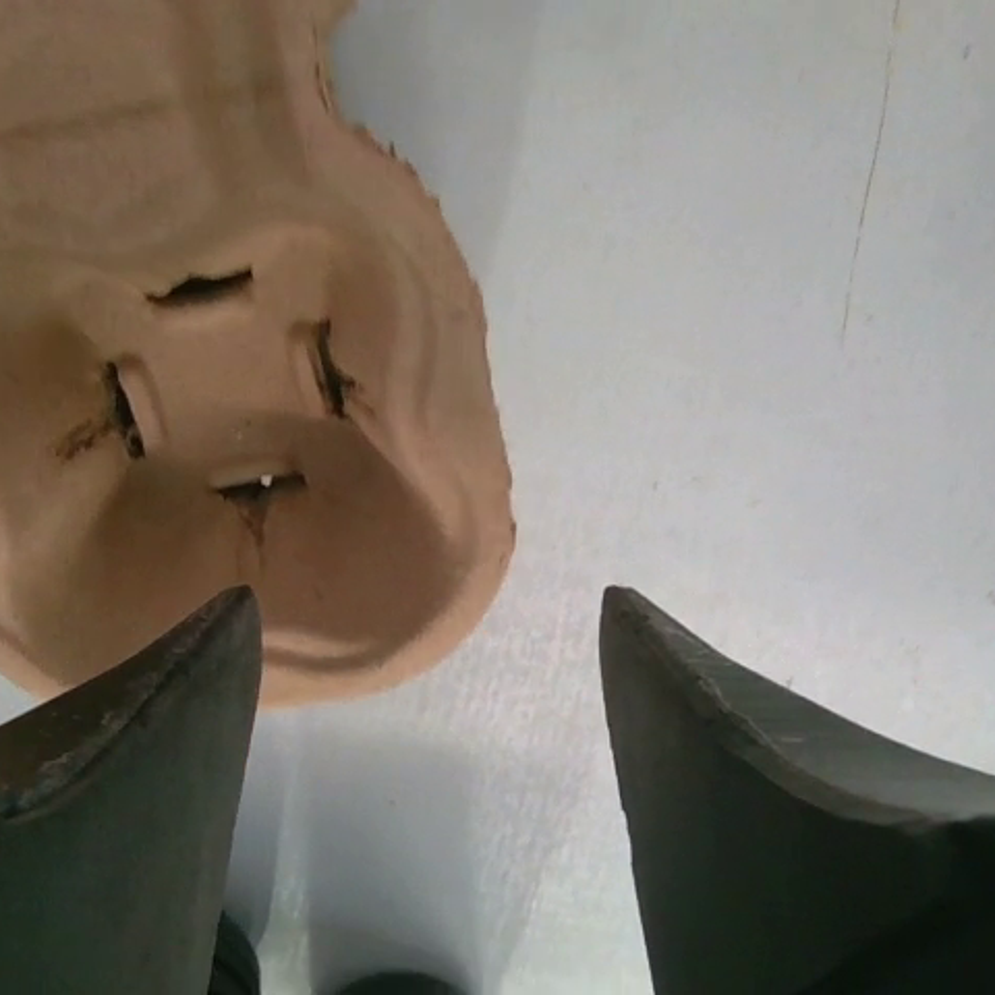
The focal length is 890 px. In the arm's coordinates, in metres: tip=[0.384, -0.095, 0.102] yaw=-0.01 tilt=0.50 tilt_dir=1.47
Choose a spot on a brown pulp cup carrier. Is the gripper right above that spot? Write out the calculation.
Brown pulp cup carrier: at (160, 351)
Spot straight below the gripper: (425, 573)
Error right in the image ≈ -0.047 m
Error up in the image ≈ 0.038 m
Image right, in the arm's axes = (cos(yaw), sin(yaw)) = (cos(-0.01), sin(-0.01)) = (1.000, -0.010)
Image up, in the arm's axes = (-sin(yaw), cos(yaw)) = (0.010, 1.000)
Move = error right × image right + error up × image up = -0.047 × (1.000, -0.010) + 0.038 × (0.010, 1.000) = (-0.047, 0.038) m
New position = tip + move = (0.384, -0.095) + (-0.047, 0.038) = (0.337, -0.057) m
Length of the move = √((-0.047)² + 0.038²) = 0.060 m
Lined up (within 0.02 m)? 0.060 ≥ 0.02, so no
